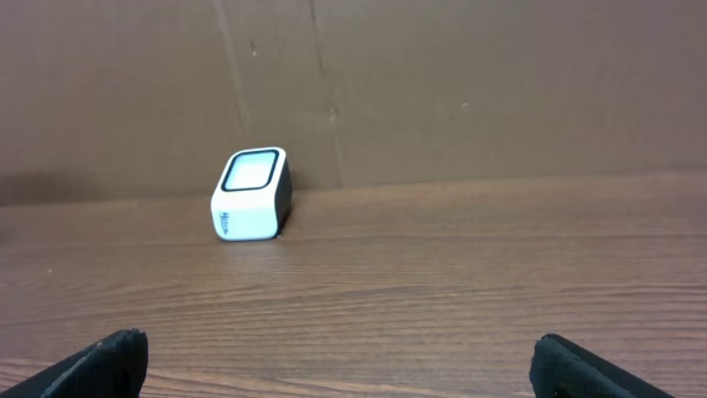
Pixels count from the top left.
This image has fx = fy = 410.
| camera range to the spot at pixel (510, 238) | 45.7 cm |
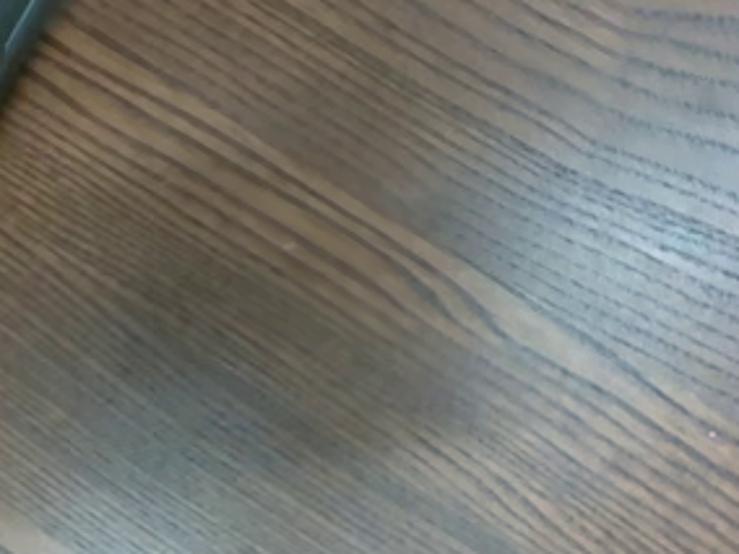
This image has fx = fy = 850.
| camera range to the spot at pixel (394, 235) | 27.8 cm |
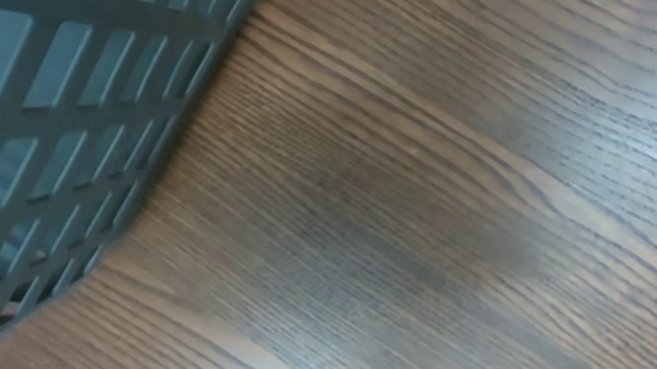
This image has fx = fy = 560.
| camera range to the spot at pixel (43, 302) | 26.3 cm |
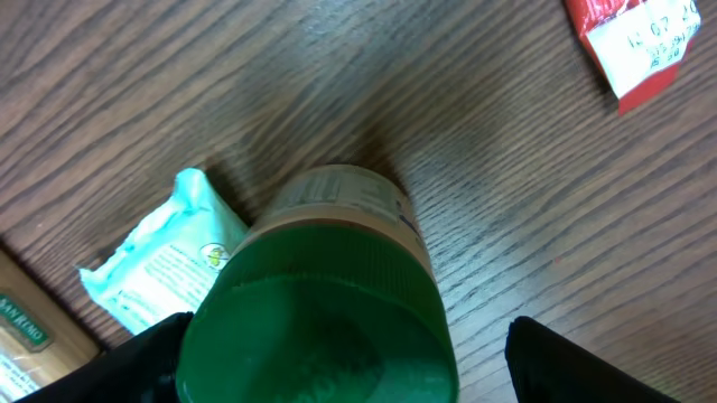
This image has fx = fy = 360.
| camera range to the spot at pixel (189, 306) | 14.6 cm |
